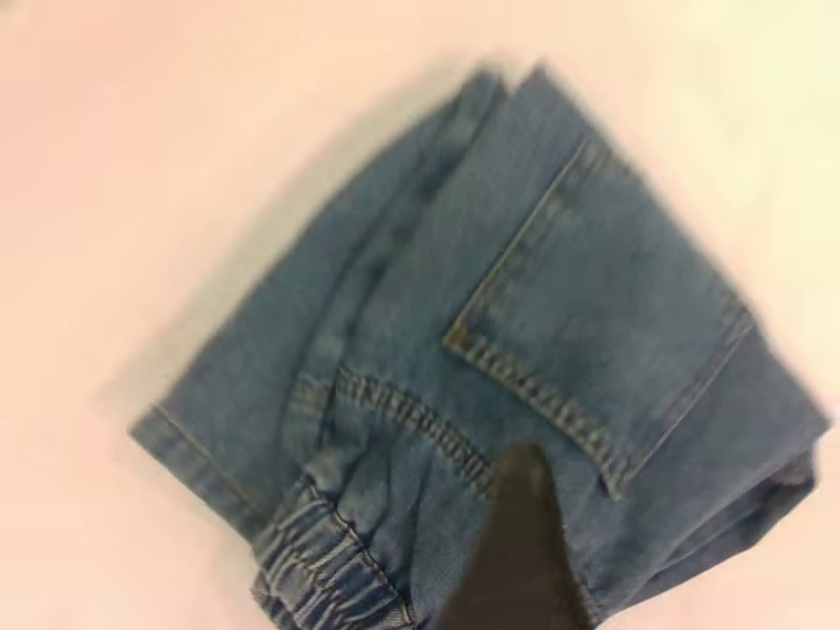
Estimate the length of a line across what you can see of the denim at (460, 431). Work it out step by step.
Actual span ≈ 26.8 cm
Edges: (255, 596), (692, 246)
Apparent span = √((692 − 255)² + (596 − 246)²) = 560 px
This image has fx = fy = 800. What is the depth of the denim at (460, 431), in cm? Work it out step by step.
Depth = focal length × actual span / apparent span = 800 × 26.8 / 560 = 38.3 cm
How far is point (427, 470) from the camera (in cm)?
37.8
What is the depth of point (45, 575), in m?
0.400
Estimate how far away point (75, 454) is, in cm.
40.1
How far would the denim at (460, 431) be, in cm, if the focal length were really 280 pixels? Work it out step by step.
Depth = focal length × actual span / apparent span = 280 × 26.8 / 560 = 13.4 cm
